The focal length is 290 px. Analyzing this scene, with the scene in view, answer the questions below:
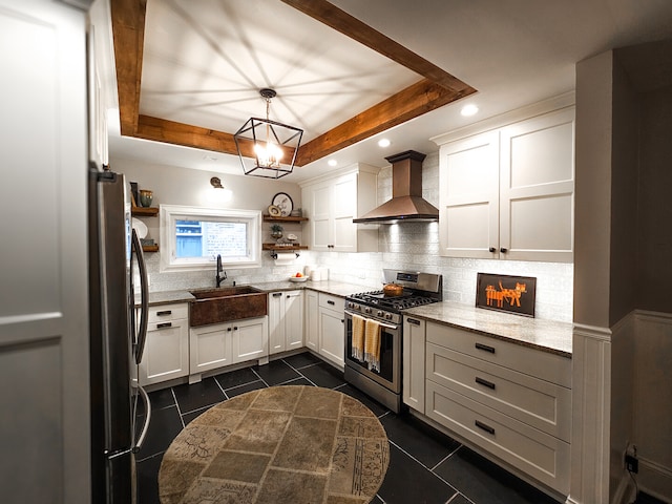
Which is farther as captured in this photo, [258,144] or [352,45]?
[258,144]

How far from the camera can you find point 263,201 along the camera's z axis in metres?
4.21

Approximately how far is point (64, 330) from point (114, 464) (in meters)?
0.55

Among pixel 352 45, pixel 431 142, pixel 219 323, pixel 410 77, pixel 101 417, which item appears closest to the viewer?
pixel 101 417

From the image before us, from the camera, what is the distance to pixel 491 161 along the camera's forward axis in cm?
222

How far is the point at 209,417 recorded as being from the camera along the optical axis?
69.6 inches

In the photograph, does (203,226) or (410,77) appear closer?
(410,77)

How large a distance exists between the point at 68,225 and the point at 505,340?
2230 mm

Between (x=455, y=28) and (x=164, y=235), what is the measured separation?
347 cm

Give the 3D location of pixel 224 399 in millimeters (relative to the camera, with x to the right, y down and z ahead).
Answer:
(-1072, 1414, 2820)

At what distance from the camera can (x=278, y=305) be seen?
3.71 m

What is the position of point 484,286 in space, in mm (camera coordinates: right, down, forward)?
(1319, 303, 2611)

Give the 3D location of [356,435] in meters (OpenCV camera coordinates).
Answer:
(0.11, 1.00, 1.61)

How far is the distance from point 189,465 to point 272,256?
9.98ft

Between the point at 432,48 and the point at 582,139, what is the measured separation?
911mm

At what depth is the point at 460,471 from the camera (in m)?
1.95

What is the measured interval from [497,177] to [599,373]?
53.7 inches

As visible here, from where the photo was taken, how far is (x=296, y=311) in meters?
3.86

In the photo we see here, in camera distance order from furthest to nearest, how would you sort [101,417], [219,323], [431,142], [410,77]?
[219,323]
[431,142]
[410,77]
[101,417]

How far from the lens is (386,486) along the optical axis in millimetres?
1828

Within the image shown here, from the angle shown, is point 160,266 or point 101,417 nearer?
point 101,417

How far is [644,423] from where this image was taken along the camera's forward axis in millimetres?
1851

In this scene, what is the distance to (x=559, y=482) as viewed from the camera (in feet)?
5.49
